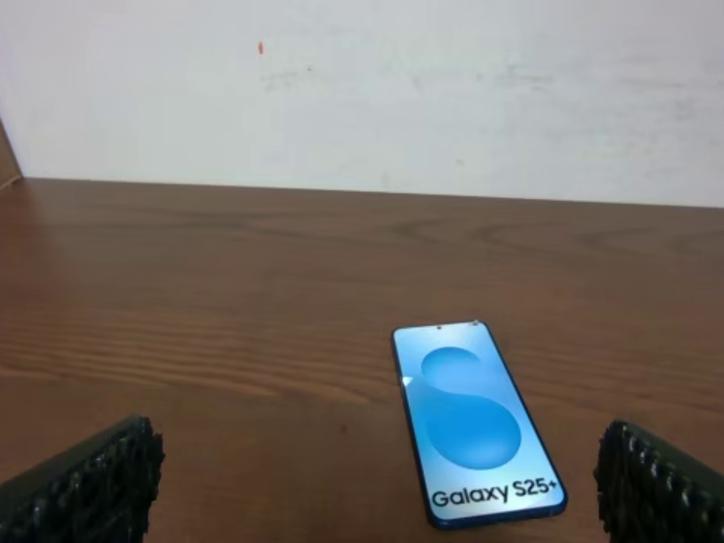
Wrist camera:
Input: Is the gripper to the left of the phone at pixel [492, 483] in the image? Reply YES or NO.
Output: YES
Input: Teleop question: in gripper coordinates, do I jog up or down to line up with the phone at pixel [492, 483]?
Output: Down
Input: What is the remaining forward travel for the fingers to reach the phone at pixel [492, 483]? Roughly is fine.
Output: Approx. 11 cm
